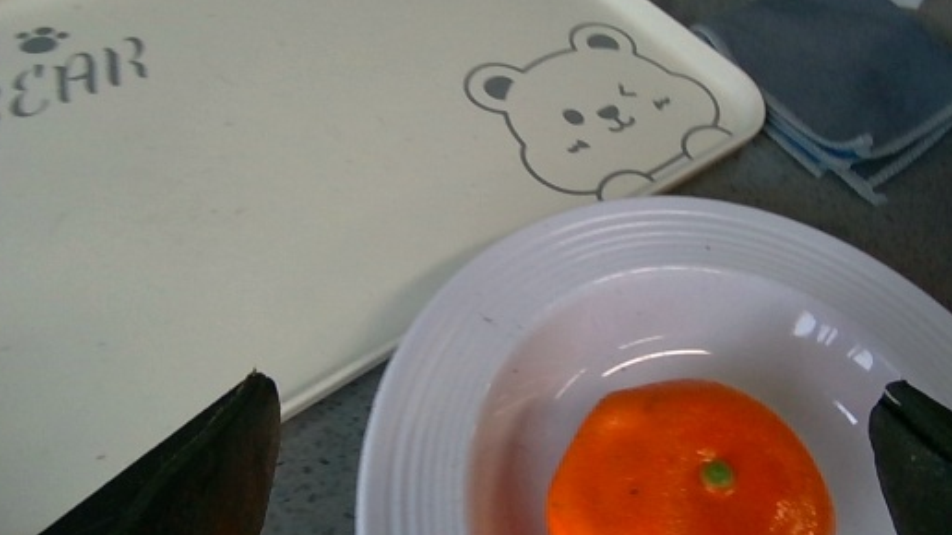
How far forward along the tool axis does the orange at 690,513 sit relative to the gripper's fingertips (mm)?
42mm
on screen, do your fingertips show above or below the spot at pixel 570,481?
above
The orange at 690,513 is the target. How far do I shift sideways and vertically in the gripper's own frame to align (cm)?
right by 3.6cm; down by 7.3cm
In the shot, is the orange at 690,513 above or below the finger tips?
below
